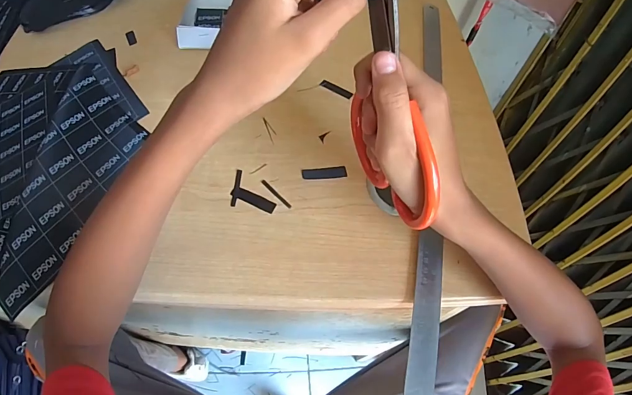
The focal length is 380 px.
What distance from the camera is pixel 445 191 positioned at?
249 mm

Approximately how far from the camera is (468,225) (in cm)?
26.4

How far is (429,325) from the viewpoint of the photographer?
12.21 inches

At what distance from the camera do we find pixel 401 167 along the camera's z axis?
0.233 metres

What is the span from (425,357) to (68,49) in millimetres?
615

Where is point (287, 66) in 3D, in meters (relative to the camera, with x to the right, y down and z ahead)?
(-0.017, -0.072, 0.203)

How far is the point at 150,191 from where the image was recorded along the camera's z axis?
23.1cm

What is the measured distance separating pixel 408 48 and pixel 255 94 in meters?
0.358

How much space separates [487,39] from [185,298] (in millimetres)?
820

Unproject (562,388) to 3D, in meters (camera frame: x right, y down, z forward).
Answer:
(0.217, 0.167, 0.255)

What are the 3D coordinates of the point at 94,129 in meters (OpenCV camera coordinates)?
(-0.255, -0.081, 0.382)

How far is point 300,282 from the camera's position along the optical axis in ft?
1.066

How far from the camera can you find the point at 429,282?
0.333 m

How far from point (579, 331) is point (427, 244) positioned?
17.5cm

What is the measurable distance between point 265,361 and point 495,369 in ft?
2.228

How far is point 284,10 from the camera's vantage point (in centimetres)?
18.6

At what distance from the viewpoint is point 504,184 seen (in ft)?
1.304
